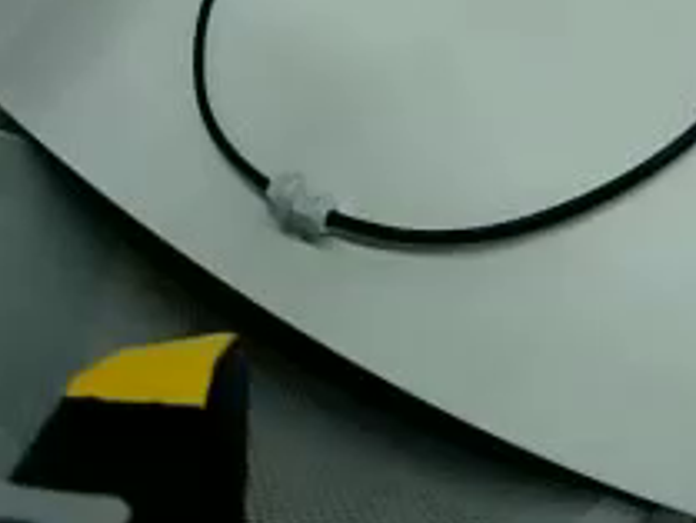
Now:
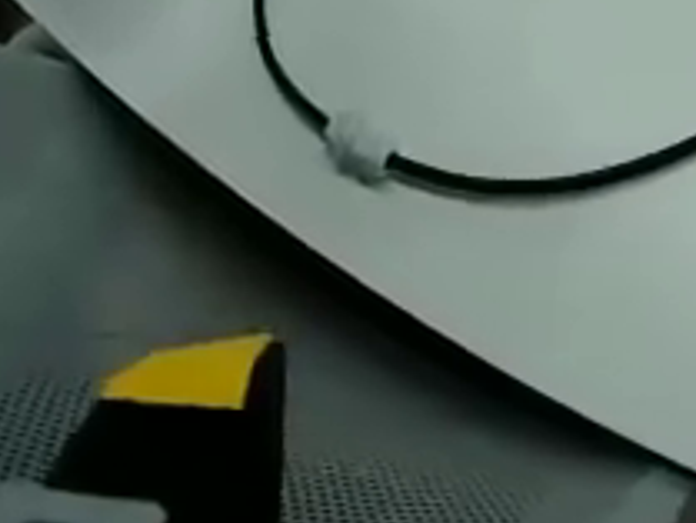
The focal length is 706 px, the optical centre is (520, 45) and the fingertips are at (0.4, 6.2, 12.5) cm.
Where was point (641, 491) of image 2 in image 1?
out of view
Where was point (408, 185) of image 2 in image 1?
[349, 241]
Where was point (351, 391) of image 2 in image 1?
[304, 443]
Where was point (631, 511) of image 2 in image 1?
out of view
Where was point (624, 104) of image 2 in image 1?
[558, 144]
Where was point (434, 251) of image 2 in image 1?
[378, 304]
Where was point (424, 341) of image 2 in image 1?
[374, 392]
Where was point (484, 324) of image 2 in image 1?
[434, 372]
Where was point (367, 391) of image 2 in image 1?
[320, 443]
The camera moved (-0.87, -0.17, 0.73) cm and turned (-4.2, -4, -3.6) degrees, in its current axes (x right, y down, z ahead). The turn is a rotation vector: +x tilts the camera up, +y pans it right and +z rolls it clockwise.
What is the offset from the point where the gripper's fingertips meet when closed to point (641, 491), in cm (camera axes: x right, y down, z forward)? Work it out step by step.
In image 1: out of view, so can't triangulate
Depth ≈ 19.4 cm
Right of the camera ≈ 3.9 cm
Down from the camera ≈ 14.5 cm
Offset = (right, down, depth) - fingertips = (3.9, 14.5, 19.4) - (0.4, 6.2, 12.5) = (3.5, 8.3, 6.9) cm
If I closed now, would that point be between the fingertips? no
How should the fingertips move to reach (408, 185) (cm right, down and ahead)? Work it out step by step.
In image 1: (349, 241)
Lens distortion: too large to triangulate
Depth ≈ 29.2 cm
Right of the camera ≈ -4.8 cm
Down from the camera ≈ 5.9 cm
Offset = (right, down, depth) - fingertips = (-4.8, 5.9, 29.2) - (0.4, 6.2, 12.5) = (-5.2, -0.3, 16.7) cm
If I closed now, would that point be between the fingertips? no
